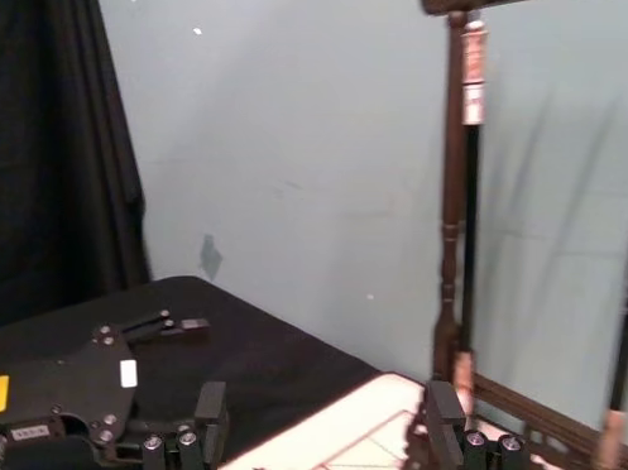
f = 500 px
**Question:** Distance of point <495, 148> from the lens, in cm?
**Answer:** 37.7cm

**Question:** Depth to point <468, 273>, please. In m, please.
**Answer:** 0.283m

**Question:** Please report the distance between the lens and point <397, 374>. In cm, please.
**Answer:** 50.7cm

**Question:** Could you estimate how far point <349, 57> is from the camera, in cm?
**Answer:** 46.4cm

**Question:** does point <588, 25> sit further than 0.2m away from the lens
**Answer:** yes

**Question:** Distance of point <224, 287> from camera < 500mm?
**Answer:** no

